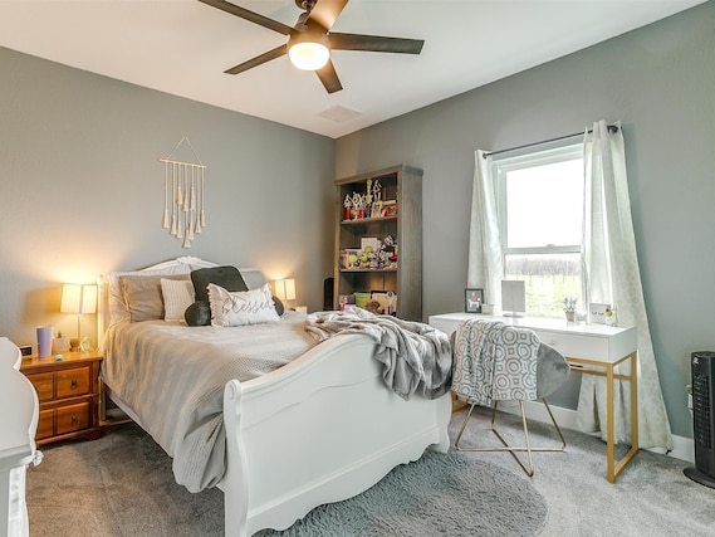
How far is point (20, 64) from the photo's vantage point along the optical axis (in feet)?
9.15

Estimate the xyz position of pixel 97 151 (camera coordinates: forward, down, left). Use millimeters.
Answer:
(3114, -912, 2033)

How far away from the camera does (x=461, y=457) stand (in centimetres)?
240

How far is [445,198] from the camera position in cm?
370

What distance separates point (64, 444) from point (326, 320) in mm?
1877

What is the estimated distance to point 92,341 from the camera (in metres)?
3.08

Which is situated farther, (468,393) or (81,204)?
(81,204)

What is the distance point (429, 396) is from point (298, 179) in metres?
2.92

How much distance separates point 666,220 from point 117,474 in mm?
3475

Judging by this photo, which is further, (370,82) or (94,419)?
(370,82)

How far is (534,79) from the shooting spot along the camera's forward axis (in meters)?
3.13

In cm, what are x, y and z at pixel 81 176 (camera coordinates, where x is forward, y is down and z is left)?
(304, -70, 211)

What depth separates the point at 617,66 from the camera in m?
2.74

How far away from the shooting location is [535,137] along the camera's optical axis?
10.2ft

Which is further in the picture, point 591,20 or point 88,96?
point 88,96

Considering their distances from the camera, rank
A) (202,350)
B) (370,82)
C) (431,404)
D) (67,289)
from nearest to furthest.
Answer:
1. (202,350)
2. (431,404)
3. (67,289)
4. (370,82)

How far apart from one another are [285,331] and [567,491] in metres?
1.66

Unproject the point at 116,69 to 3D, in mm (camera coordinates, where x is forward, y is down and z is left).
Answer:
(3049, -1515, 1843)

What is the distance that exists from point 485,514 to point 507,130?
8.80 feet

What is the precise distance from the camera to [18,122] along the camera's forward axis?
9.12 feet

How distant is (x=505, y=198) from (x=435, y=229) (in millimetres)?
673

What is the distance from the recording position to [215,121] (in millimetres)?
3769

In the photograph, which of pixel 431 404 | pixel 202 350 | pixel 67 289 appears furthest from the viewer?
pixel 67 289
